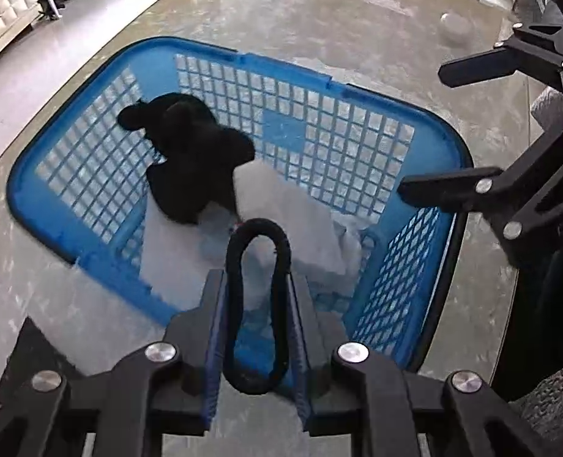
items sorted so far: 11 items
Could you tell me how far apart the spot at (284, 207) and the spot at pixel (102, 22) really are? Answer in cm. approx. 139.7 centimeters
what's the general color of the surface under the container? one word grey
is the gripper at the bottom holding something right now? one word yes
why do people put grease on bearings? grease cuts friction and wear so the bearing turns smoothly and lasts longer.
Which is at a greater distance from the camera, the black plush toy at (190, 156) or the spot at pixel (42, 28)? the spot at pixel (42, 28)
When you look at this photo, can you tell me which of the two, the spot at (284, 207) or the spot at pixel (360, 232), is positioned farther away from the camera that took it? the spot at pixel (360, 232)
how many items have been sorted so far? 11 items so far
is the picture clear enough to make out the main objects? yes, it's a little soft but the main objects are easy to make out.
